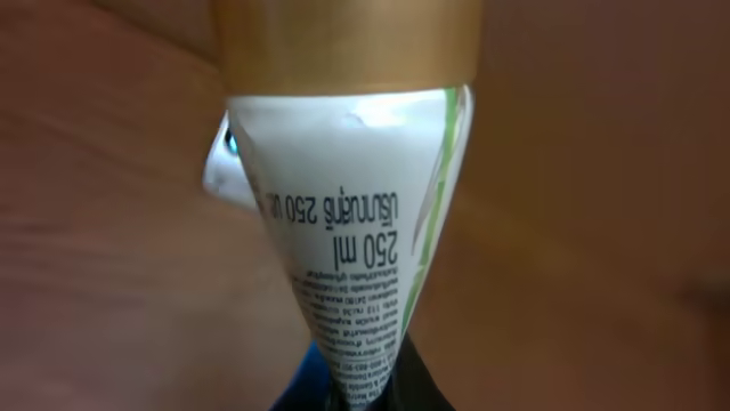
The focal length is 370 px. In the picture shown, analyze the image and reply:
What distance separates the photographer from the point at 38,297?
0.329 meters

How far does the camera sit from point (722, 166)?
42.4 cm

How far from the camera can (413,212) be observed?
0.061m

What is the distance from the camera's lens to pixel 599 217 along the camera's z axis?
0.555 m

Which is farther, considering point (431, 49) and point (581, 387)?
point (581, 387)

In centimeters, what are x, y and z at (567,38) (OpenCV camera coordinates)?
(18.9, -15.2, 33.8)

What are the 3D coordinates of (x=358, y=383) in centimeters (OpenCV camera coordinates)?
(-0.1, 3.3, 6.8)

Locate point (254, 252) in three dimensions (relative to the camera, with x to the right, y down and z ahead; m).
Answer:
(-0.118, 0.054, 0.408)

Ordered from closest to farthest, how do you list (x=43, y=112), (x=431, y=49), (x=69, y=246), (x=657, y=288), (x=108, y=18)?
(x=431, y=49), (x=69, y=246), (x=43, y=112), (x=108, y=18), (x=657, y=288)

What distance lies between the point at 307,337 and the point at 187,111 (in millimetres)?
296

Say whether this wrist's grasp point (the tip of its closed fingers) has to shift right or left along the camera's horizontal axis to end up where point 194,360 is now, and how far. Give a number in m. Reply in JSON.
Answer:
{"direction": "left", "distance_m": 0.161}

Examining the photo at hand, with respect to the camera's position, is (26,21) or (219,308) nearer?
(219,308)

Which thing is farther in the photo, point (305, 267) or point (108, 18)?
point (108, 18)

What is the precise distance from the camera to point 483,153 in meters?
0.502

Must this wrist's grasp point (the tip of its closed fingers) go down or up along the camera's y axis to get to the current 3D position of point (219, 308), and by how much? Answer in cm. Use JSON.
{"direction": "down", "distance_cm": 7.2}

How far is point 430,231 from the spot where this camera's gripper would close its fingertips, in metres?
0.043

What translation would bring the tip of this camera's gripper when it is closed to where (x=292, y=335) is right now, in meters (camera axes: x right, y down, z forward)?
(-0.073, 0.104, 0.297)

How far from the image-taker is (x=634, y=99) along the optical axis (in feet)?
1.229

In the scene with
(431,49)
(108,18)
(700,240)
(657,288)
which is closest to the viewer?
(431,49)

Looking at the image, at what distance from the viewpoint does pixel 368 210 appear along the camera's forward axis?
0.058m

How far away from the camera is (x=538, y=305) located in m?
0.515

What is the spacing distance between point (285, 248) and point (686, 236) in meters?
0.691

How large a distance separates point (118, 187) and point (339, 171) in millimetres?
412

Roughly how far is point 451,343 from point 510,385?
0.310 feet

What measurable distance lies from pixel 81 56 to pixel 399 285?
0.514 metres

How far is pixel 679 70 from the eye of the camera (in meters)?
0.339

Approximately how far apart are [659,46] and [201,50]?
1.623ft
